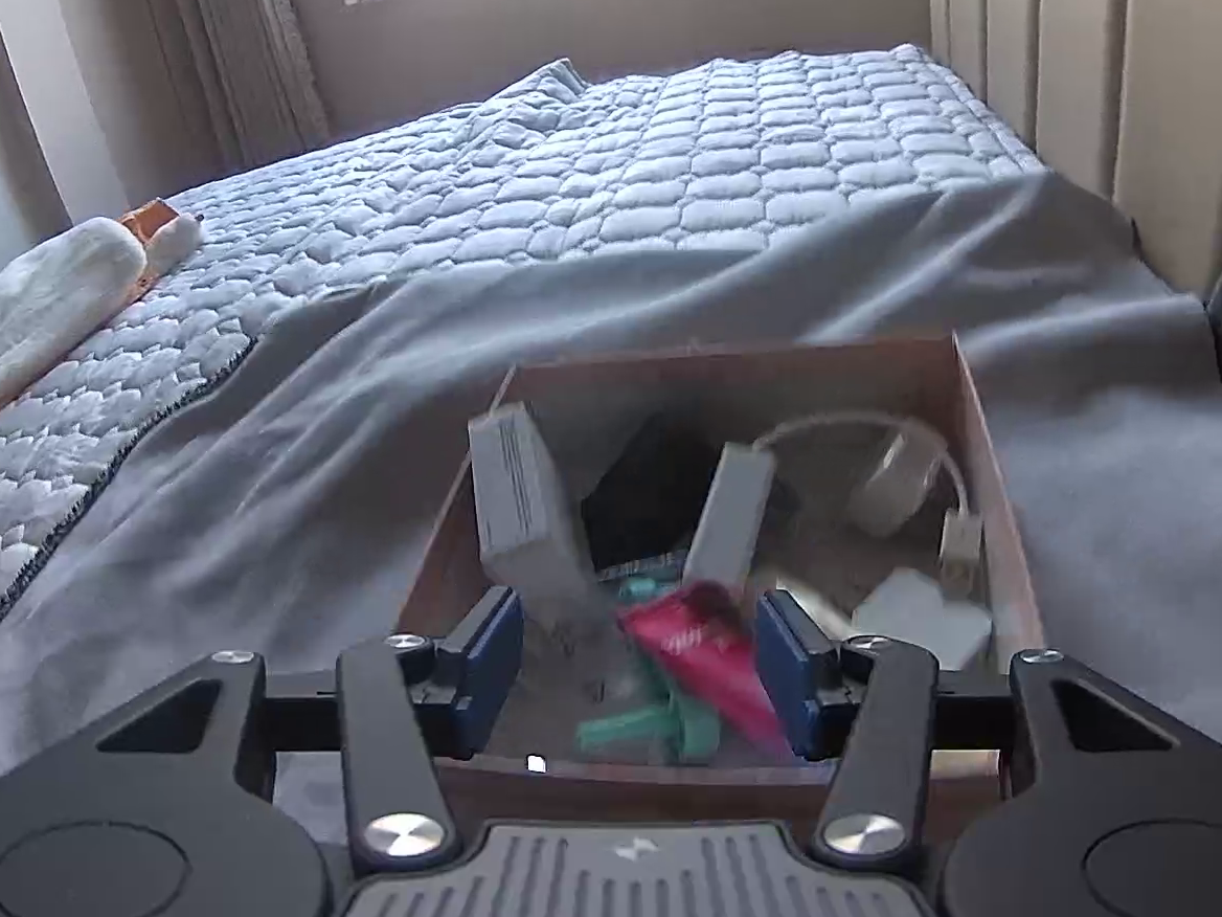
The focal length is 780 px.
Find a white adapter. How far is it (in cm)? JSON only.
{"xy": [534, 548], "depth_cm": 25.8}
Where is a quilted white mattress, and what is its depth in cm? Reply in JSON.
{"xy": [720, 156], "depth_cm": 76.8}
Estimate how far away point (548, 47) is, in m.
1.983
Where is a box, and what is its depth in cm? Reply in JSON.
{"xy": [586, 406], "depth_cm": 34.6}
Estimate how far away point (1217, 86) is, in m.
0.310
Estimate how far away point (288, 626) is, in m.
0.336
